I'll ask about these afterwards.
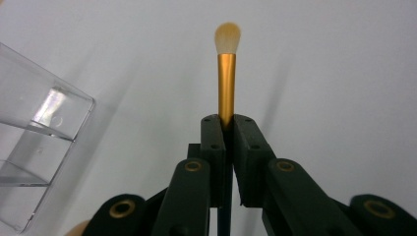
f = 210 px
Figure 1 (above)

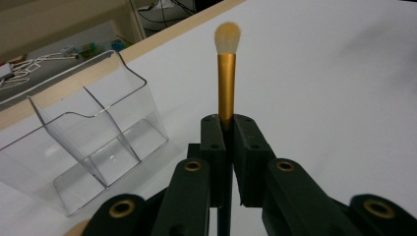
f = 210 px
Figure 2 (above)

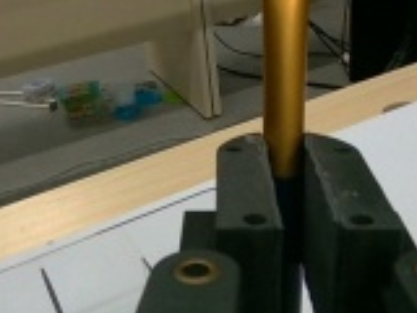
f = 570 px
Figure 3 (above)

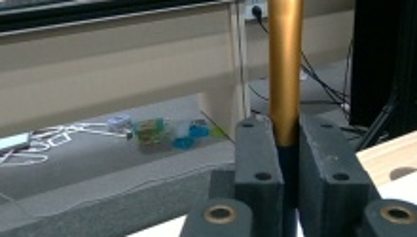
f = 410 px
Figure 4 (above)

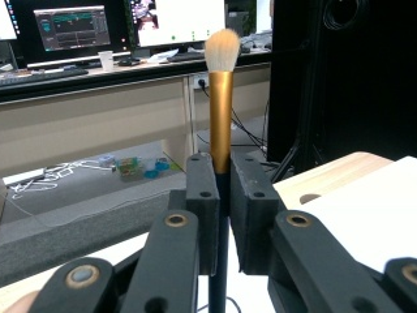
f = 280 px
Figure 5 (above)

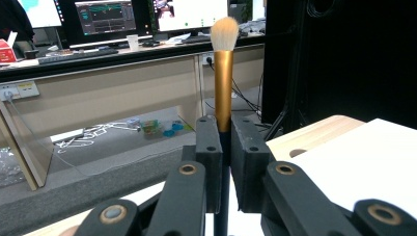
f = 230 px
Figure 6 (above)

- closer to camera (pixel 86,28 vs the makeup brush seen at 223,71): makeup brush seen at 223,71
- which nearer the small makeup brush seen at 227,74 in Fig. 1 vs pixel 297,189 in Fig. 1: pixel 297,189 in Fig. 1
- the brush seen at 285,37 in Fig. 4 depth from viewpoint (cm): 9.9
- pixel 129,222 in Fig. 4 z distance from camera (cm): 155.0
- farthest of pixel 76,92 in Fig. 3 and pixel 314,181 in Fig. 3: pixel 76,92 in Fig. 3
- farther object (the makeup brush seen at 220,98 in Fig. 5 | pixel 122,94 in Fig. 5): pixel 122,94 in Fig. 5
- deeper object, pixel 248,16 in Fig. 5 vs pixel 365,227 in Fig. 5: pixel 248,16 in Fig. 5
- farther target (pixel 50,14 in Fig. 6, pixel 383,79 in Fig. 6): pixel 50,14 in Fig. 6
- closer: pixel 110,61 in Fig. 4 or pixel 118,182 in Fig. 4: pixel 110,61 in Fig. 4
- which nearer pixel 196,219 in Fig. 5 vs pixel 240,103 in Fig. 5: pixel 196,219 in Fig. 5
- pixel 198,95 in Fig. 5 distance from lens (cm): 169.5
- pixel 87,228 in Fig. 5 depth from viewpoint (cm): 150.0
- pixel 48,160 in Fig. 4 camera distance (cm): 207.3
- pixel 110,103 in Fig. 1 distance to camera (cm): 19.9
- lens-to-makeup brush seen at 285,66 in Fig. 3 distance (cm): 10.2
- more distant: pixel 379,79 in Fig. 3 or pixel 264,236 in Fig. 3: pixel 379,79 in Fig. 3
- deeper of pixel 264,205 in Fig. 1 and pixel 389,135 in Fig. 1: pixel 389,135 in Fig. 1
